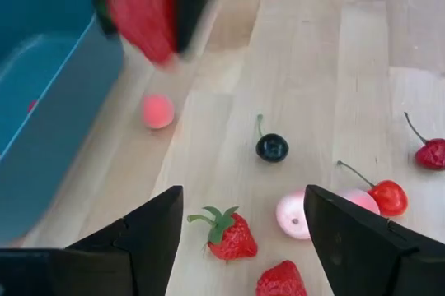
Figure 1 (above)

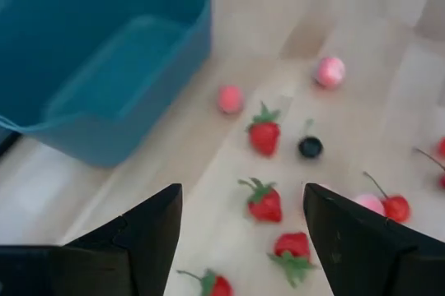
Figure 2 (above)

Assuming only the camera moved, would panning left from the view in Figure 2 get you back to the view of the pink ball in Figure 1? No.
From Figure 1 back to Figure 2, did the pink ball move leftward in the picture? No.
